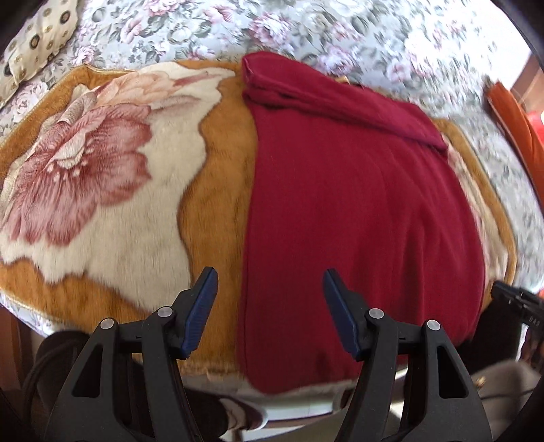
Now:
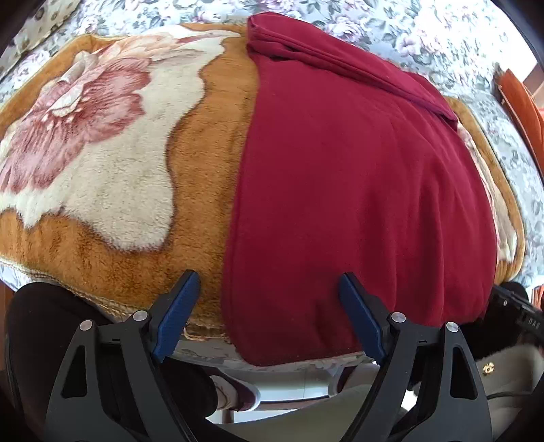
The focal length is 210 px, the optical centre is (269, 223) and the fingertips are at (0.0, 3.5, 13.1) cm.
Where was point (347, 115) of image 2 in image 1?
[340, 172]
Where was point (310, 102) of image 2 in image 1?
[305, 161]
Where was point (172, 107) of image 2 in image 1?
[177, 173]
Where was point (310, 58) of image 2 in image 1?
[305, 106]
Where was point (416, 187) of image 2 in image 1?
[402, 238]
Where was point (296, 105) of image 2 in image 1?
[293, 167]
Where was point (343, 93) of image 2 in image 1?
[336, 145]
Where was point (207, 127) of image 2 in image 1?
[213, 195]
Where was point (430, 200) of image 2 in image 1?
[415, 248]
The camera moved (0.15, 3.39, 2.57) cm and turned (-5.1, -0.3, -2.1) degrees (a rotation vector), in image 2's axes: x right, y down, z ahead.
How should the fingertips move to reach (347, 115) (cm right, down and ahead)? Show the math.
Match in image 1: (340, 172)
Lens distortion: too large to triangulate
Depth ≈ 16.4 cm
Right of the camera ≈ 7.1 cm
Down from the camera ≈ -9.8 cm
Offset = (right, down, depth) - fingertips = (7.1, -9.8, 16.4) - (0.0, 3.5, 13.1) = (7.1, -13.3, 3.3) cm
Is that point where the fingertips would close? no
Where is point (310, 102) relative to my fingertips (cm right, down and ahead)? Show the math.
Match in image 1: (305, 161)
Lens distortion: too large to triangulate
Depth ≈ 16.2 cm
Right of the camera ≈ 3.6 cm
Down from the camera ≈ -10.7 cm
Offset = (right, down, depth) - fingertips = (3.6, -10.7, 16.2) - (0.0, 3.5, 13.1) = (3.6, -14.2, 3.1) cm
Is that point where the fingertips would close? no
